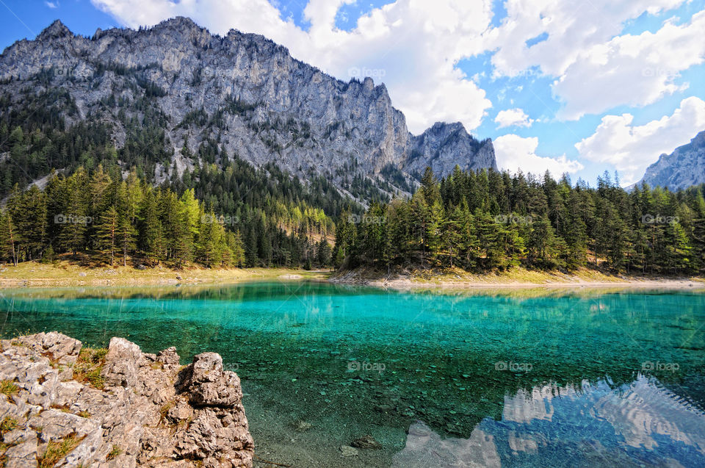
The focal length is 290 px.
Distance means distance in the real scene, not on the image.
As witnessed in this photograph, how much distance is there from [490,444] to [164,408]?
8.51 metres

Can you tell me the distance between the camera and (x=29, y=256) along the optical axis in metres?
59.4

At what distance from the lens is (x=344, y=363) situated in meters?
14.5

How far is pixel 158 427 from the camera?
22.3 feet

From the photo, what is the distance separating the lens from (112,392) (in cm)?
632

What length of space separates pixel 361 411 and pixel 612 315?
101 feet

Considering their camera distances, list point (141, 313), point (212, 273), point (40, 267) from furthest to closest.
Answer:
point (212, 273)
point (40, 267)
point (141, 313)

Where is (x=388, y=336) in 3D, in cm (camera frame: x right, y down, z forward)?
(242, 697, 1994)

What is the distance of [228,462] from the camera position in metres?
6.65

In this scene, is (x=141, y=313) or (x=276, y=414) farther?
(x=141, y=313)

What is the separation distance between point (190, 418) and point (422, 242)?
2440 inches

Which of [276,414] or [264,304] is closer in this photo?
[276,414]

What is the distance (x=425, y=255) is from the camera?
6650 cm

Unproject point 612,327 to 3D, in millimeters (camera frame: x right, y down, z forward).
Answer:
(20370, 7318, 23062)

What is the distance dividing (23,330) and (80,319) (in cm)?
486

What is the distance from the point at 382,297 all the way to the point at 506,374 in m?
29.4

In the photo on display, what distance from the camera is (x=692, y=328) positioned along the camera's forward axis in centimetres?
2302

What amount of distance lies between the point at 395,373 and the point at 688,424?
30.6ft

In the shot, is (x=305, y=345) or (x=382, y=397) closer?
(x=382, y=397)

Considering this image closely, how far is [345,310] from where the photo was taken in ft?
103

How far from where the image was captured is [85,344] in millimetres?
15156

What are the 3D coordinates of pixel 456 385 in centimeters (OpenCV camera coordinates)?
(417, 606, 1178)

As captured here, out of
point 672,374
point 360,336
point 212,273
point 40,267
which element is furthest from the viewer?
point 212,273
